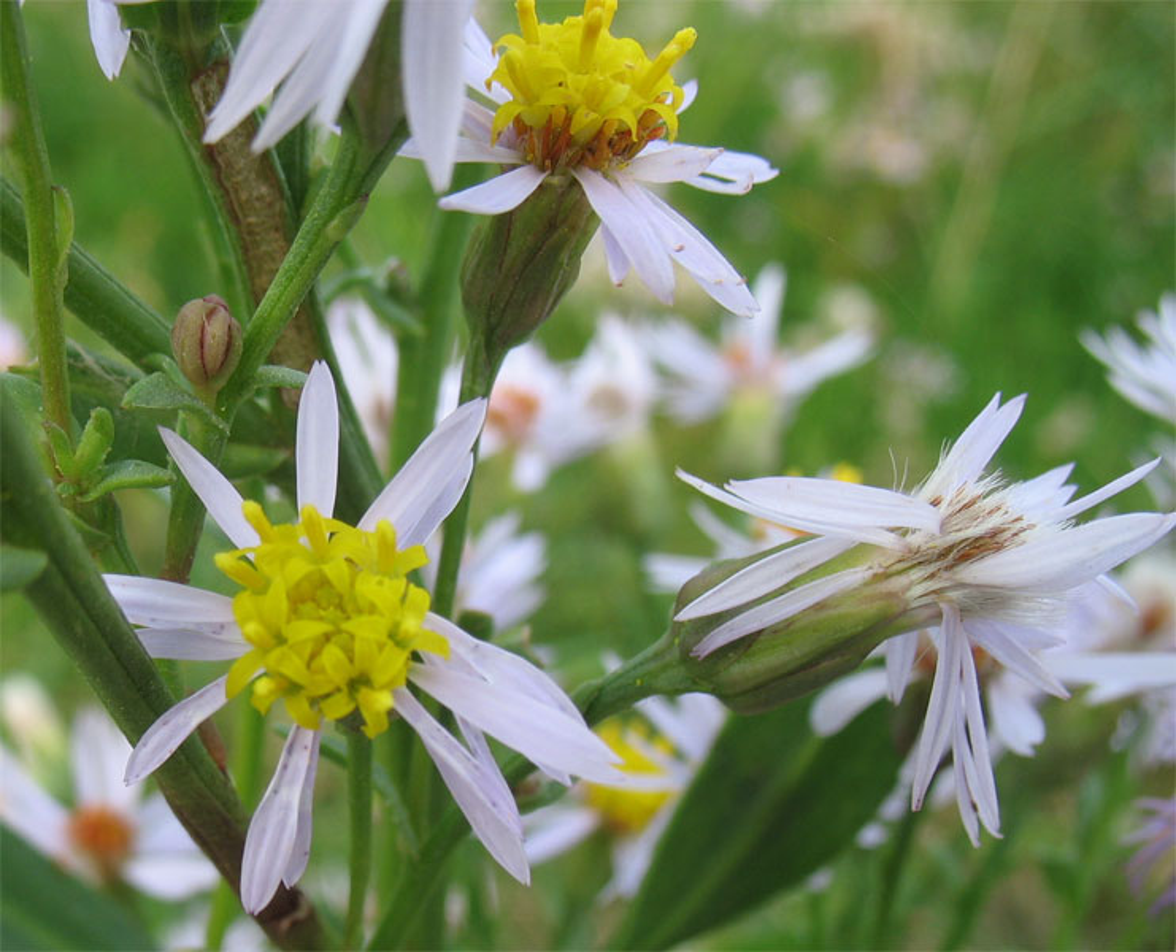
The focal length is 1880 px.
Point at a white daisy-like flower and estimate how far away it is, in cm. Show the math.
Pixel: (348, 643)
Endpoints: (162, 433), (524, 881)
Size in pixels = √((524 − 162)² + (881 − 433)²) = 576 px
Actual size ≈ 1.9 cm
Depth = focal length × actual size ÷ size in pixels = 1880 × 1.9 ÷ 576 = 6.2 cm
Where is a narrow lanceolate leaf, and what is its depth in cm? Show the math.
Pixel: (770, 827)
Endpoints: (611, 944), (887, 713)
Size in pixels = √((887 − 611)² + (944 − 713)²) = 360 px
Actual size ≈ 1.7 cm
Depth = focal length × actual size ÷ size in pixels = 1880 × 1.7 ÷ 360 = 8.9 cm
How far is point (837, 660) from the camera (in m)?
0.065
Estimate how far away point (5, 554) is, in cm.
5.4
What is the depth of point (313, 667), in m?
0.061
